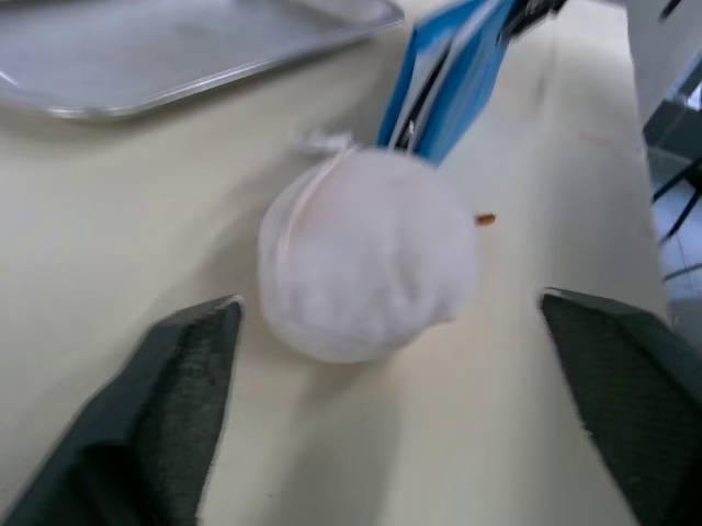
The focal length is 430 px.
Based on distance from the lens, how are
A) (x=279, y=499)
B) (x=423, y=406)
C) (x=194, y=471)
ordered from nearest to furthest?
1. (x=194, y=471)
2. (x=279, y=499)
3. (x=423, y=406)

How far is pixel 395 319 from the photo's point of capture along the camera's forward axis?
0.386 ft

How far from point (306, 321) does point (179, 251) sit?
0.08 meters

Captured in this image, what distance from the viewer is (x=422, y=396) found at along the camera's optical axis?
0.473ft

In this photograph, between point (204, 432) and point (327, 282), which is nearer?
point (204, 432)

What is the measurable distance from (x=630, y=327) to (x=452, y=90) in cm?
13.7

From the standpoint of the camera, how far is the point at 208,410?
7.7cm

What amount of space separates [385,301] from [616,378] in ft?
0.19

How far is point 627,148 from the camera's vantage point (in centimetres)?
30.5

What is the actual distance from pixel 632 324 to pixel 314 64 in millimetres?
281

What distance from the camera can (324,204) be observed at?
0.12 metres

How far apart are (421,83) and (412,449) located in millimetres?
134

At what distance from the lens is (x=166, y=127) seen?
21.4 cm

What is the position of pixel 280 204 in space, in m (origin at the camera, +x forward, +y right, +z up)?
(0.128, -0.021, 0.017)

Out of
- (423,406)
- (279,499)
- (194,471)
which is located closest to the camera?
(194,471)

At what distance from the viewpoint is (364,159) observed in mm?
135

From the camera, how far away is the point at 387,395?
14.2 centimetres

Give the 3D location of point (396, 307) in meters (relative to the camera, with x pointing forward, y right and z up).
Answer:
(0.118, 0.012, -0.012)

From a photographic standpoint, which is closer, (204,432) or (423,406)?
(204,432)

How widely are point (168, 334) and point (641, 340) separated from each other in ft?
0.26

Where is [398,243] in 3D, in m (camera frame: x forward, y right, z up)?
(0.122, 0.013, 0.005)

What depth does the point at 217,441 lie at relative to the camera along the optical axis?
0.08 metres
